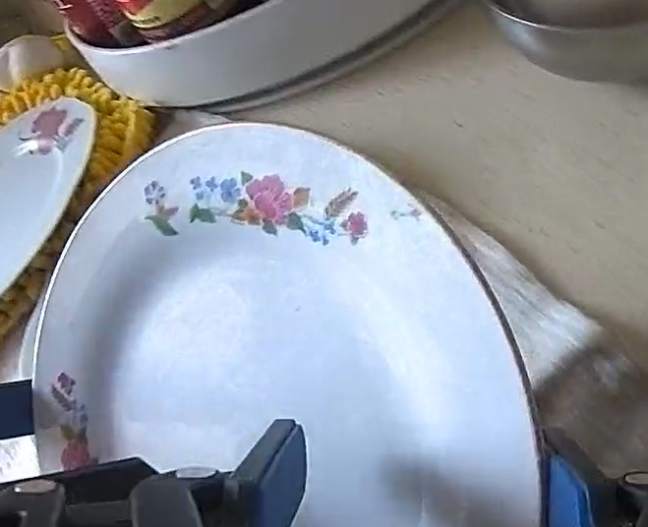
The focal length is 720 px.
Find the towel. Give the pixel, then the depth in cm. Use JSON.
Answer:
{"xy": [616, 375], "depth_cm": 20.2}

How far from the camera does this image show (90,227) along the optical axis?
0.621 feet

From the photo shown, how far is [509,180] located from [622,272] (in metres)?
0.062

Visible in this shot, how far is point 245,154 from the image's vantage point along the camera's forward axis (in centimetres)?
16.1

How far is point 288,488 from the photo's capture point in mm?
119

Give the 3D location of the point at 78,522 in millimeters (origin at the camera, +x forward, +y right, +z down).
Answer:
(87, -32, 33)

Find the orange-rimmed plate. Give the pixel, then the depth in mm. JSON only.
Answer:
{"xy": [271, 355], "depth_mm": 162}

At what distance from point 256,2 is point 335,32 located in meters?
0.055

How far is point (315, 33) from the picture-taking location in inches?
12.98

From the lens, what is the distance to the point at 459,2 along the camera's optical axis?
352 mm

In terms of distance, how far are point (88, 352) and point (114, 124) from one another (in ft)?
0.691

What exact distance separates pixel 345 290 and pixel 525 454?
0.166ft

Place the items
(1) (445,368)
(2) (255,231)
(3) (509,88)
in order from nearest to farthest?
(1) (445,368), (2) (255,231), (3) (509,88)

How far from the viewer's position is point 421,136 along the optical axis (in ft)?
1.004

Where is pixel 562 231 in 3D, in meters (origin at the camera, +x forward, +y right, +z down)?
(0.249, 0.083, -0.011)

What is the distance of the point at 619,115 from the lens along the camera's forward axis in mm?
267

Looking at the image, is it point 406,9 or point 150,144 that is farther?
point 150,144

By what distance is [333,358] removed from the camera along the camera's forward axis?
0.496 feet

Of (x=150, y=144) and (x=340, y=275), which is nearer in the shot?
(x=340, y=275)
